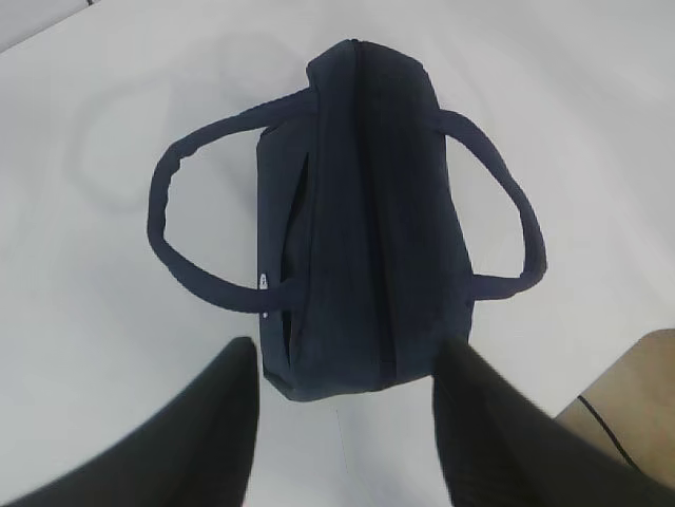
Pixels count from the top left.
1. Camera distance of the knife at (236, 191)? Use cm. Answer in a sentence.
I can't answer that: there isn't a knife in the photo.
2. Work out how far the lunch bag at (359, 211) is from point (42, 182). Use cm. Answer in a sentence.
As the crow flies, the lunch bag at (359, 211) to point (42, 182) is 32.5 cm.
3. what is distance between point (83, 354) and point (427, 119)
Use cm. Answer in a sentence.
From point (83, 354) to point (427, 119) it is 34.8 cm.
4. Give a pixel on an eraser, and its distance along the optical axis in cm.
I can't find the eraser in this picture.
